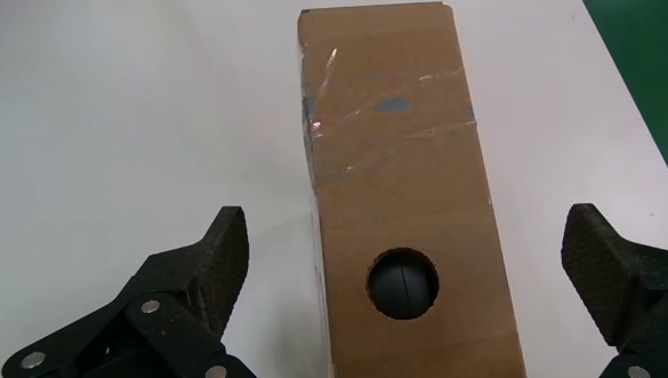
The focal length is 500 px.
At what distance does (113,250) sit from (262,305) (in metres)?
0.11

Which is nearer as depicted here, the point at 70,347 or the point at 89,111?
the point at 70,347

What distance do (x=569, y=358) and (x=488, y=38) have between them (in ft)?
0.80

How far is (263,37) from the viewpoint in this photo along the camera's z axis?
0.39m

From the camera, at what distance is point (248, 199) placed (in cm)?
35.8

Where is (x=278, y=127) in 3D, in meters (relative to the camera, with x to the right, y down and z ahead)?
(-0.040, -0.045, 0.371)

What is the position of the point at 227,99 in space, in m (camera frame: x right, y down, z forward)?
(-0.078, -0.066, 0.379)

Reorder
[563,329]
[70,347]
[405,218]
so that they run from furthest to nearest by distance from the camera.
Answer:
1. [563,329]
2. [405,218]
3. [70,347]

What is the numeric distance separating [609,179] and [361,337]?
0.29 m

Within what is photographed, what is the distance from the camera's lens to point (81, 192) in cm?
36.6

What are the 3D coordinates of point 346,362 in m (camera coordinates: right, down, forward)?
(0.004, 0.046, 0.132)

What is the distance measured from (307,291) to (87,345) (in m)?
0.25

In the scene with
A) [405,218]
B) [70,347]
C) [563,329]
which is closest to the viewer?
[70,347]

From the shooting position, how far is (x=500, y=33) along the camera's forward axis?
15.08 inches

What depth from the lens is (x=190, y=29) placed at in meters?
0.40

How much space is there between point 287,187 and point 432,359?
9.43 inches

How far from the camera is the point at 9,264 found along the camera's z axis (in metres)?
0.35

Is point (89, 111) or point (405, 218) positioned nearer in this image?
point (405, 218)

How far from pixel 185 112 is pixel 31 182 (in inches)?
4.61

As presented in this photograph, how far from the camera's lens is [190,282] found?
0.361 ft

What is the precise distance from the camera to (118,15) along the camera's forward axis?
40.3 centimetres

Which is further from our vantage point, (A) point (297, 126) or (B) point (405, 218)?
(A) point (297, 126)

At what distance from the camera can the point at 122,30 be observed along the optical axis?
0.40m
